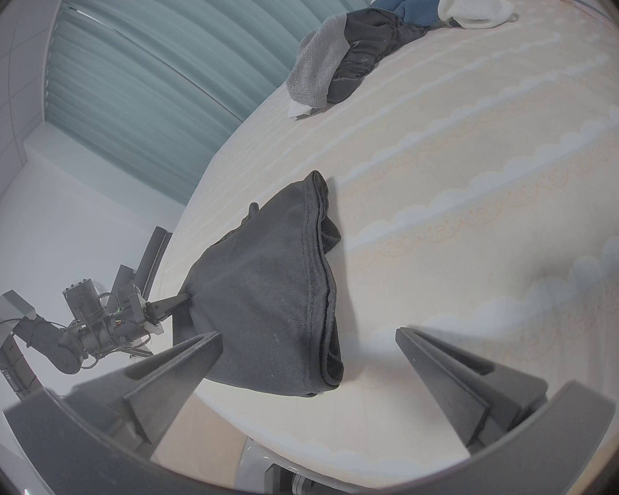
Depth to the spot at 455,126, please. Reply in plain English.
From the look of it, the spot at 455,126 is 12.0 cm from the camera.
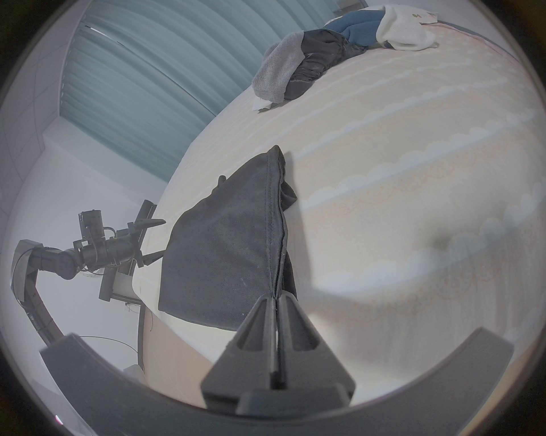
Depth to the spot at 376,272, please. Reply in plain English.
From the look of it, the spot at 376,272 is 7.9 cm from the camera.
